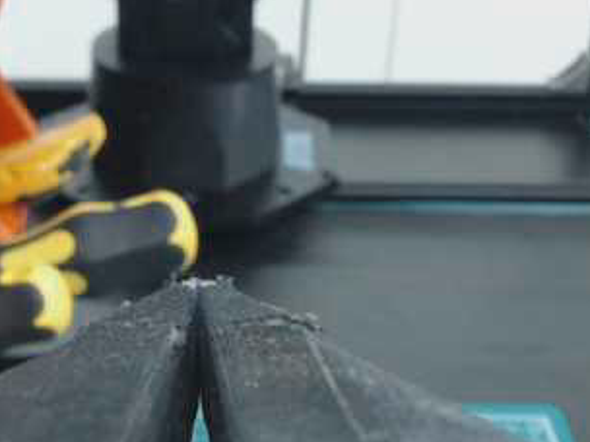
Prompt: How far back from pixel (x=406, y=134) is pixel (x=28, y=53) along the optical axis? Reply in plain English.
Response: The front-to-back separation from pixel (x=406, y=134) back to pixel (x=28, y=53) is 98.1 centimeters.

Prompt: Checking: how far is pixel (x=196, y=220) from my camera right now? Reply in plain English.
Response: The camera's distance to pixel (x=196, y=220) comes out to 72.6 centimeters.

Prompt: depth from camera for pixel (x=385, y=37)
Reply in plain English.
Response: The camera sees pixel (x=385, y=37) at a depth of 196.2 centimeters.

